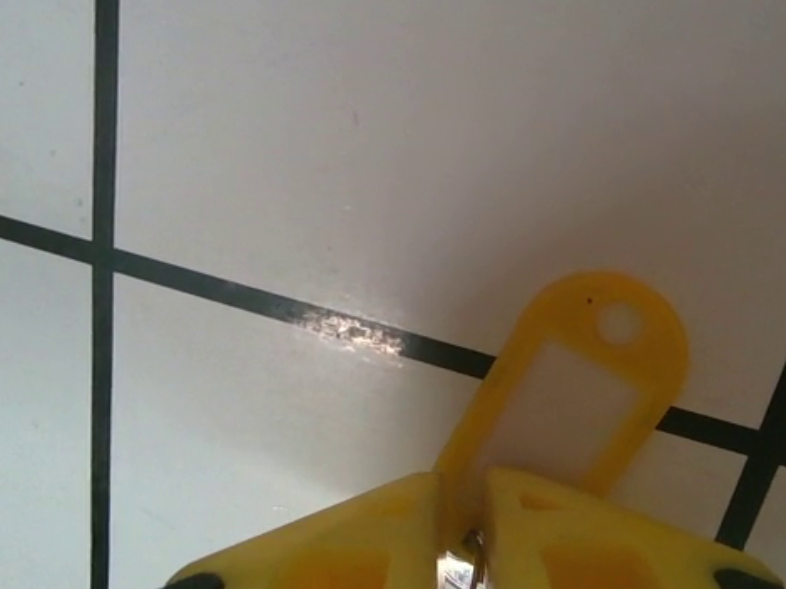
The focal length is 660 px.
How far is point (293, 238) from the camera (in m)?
0.093
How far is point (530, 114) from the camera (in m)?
0.080
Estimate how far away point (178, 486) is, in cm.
11.1
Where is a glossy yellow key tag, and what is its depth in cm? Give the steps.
Pixel: (589, 372)
Endpoints: (483, 380), (626, 463)
Span in the image = sqrt((626 - 483)^2 + (463 - 380)^2) = 165 px
Actual span ≈ 2.2 cm
Distance = focal length * actual span / span in the image = 660 * 2.2 / 165 = 8.8 cm
